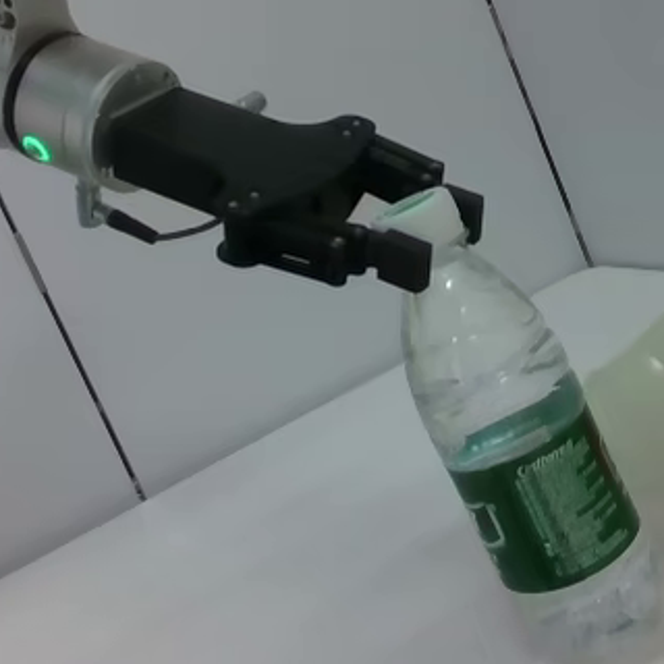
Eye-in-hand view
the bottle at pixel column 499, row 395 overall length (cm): 19.4
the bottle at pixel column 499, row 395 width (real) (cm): 6.0
